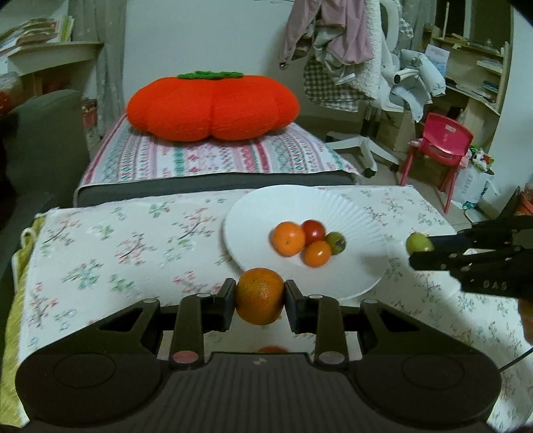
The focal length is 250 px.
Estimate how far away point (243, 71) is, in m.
1.57
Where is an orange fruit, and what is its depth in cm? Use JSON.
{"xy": [260, 287], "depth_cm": 14.0}
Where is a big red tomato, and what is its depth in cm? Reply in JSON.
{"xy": [313, 229], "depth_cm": 31.5}
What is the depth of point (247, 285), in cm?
14.3
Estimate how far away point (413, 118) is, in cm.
105.0
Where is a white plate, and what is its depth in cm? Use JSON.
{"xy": [352, 272], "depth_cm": 28.0}
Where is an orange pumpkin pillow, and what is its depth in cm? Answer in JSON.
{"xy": [237, 107], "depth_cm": 37.7}
